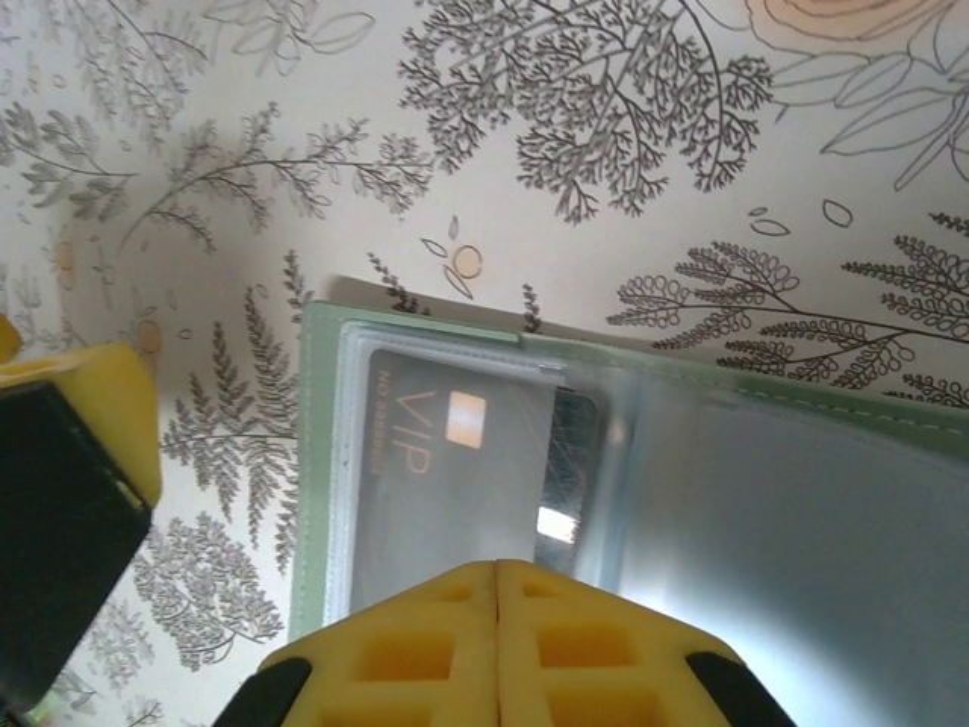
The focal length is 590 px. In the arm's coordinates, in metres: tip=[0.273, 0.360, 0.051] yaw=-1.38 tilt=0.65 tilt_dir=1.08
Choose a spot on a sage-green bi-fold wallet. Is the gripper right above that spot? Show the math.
Sage-green bi-fold wallet: at (785, 515)
Going straight down, the gripper lands at: (580, 524)
Offset right in the image: about 0.039 m
Offset up in the image: about 0.007 m
Image right, in the arm's axes = (cos(yaw), sin(yaw)) = (cos(-1.38), sin(-1.38)) = (0.190, -0.982)
Image up, in the arm's axes = (-sin(yaw), cos(yaw)) = (0.982, 0.190)
Move = offset right * image right + offset up * image up = 0.039 * (0.190, -0.982) + 0.007 * (0.982, 0.190) = (0.014, -0.037) m
New position = tip + move = (0.273, 0.360) + (0.014, -0.037) = (0.287, 0.323) m
Length of the move = sqrt(0.014^2 + (-0.037)^2) = 0.040 m
Lined up (within 0.02 m)? 0.040 >= 0.02, so no
